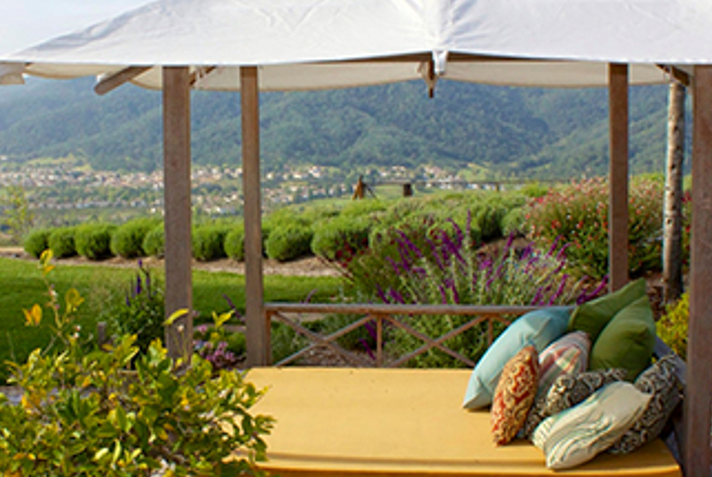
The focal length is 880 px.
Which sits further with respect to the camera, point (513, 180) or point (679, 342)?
point (513, 180)

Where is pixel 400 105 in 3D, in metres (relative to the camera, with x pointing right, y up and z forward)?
(1.98, 6.11, 40.50)

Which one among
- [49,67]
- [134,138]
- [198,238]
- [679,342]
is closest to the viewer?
[49,67]

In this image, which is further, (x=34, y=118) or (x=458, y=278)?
(x=34, y=118)

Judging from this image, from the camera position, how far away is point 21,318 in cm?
816

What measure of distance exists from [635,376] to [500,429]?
23.5 inches

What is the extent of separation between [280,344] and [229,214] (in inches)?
380

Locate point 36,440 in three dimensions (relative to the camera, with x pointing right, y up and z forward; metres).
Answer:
(-0.94, -0.60, 2.53)

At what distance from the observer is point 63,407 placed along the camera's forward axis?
2537 mm

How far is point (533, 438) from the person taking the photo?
11.7 feet

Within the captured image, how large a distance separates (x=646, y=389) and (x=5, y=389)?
4118mm

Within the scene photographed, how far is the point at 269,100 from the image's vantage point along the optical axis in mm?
46744

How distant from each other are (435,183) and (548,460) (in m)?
11.0

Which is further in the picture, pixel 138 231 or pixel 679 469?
pixel 138 231

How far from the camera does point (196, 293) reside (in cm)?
929

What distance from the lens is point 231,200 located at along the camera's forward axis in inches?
670

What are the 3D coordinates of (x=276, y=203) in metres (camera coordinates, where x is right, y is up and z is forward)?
(-1.87, 0.83, 20.26)

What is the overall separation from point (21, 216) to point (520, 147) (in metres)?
24.8

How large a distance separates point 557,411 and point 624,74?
2221 millimetres

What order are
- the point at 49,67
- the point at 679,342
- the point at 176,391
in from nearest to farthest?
the point at 176,391
the point at 49,67
the point at 679,342

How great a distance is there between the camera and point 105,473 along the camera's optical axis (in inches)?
98.7

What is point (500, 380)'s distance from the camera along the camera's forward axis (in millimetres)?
3830

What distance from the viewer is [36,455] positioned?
255 cm
